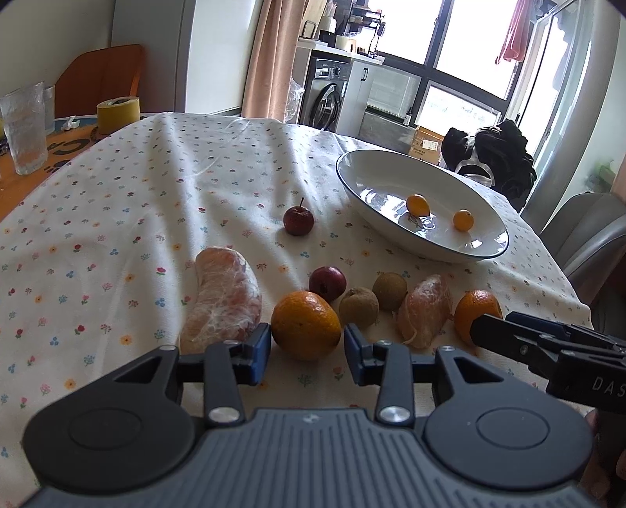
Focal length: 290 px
Would moving the yellowish-brown round fruit at pixel <305, 325> a bit to the left, as the camera sees it, bring it sideways closer to the yellow tape roll? Return JSON.
Answer: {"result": "yes"}
Interpolating halfway from the yellow tape roll toward the yellowish-brown round fruit at pixel <305, 325>, is the new point to the left or right of where you started? Return JSON.
Answer: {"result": "right"}
Raising the minimum range of a depth filter until one of the yellow tape roll or the peeled segment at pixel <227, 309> is dropped, which goes first? Return JSON.
Answer: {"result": "the peeled segment"}
